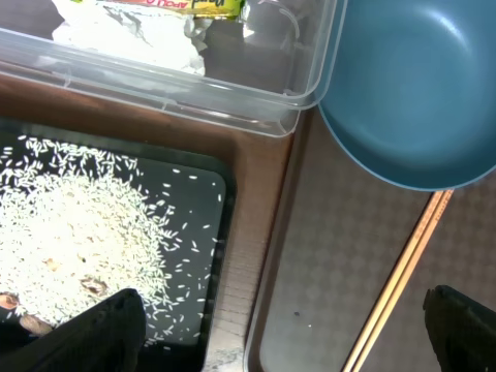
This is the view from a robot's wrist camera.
Q: By how much, and which way, is the blue round plate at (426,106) off to the side of the gripper?
a) left 0.14m b) right 0.14m
A: b
Q: Find the depth of the blue round plate.
a) 0.56m b) 0.33m
A: b
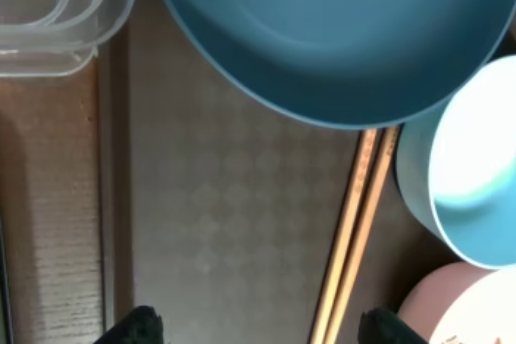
Q: By how much, and which way, is the bowl at (493,294) off to the side of the gripper?
a) right 0.15m b) left 0.15m
A: a
Q: Find the depth of the bowl at (493,294).
a) 0.31m b) 0.15m
A: a
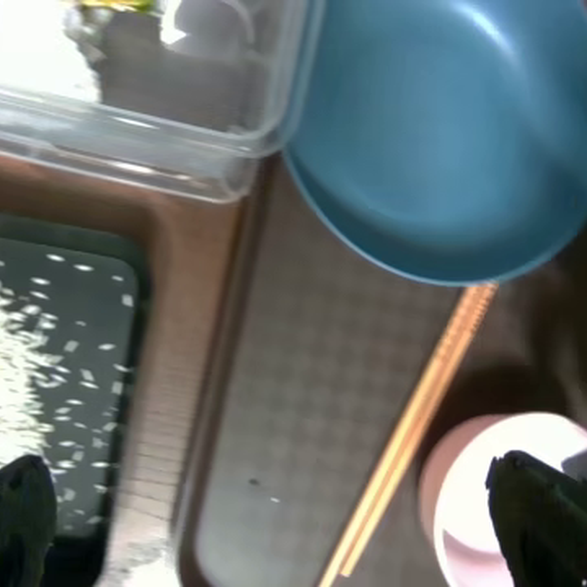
Q: By how much, and which way, is the light blue bowl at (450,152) off to the side of the gripper?
a) right 0.12m b) left 0.12m
A: a
Q: Find the depth of the light blue bowl.
a) 0.54m b) 0.34m c) 0.86m d) 1.38m
A: b
